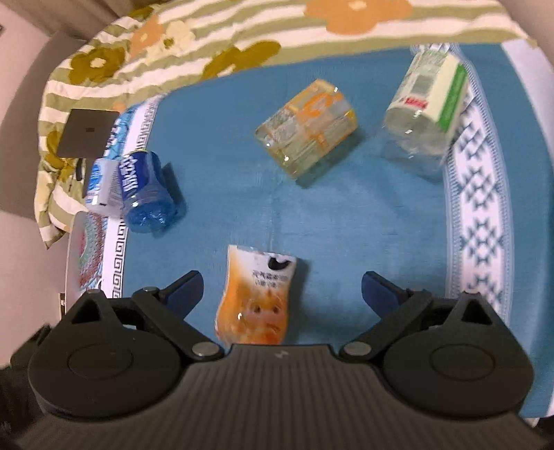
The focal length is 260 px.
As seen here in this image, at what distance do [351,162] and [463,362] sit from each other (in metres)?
0.21

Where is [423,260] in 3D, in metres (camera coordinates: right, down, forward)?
(0.117, 0.034, 0.186)

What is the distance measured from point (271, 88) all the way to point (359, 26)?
1.260 ft

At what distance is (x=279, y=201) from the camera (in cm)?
25.5

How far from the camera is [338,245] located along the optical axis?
8.81 inches

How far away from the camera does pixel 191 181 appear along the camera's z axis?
11.86 inches

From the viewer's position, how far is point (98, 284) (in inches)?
13.23

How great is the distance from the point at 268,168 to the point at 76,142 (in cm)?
79.0

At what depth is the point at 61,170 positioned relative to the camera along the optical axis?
2.626ft

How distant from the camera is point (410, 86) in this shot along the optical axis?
17.1 centimetres

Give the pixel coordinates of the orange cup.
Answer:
(256, 301)

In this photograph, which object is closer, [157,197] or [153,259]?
[157,197]

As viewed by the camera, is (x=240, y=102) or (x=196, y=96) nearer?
(x=240, y=102)

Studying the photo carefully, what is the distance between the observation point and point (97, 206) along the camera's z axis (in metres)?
0.30

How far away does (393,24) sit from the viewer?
0.42 meters

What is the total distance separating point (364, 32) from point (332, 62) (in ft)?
1.01

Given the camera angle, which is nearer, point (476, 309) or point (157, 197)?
point (476, 309)

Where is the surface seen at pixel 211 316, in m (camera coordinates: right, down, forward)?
(-0.073, 0.102, 0.252)

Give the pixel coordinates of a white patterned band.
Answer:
(481,208)
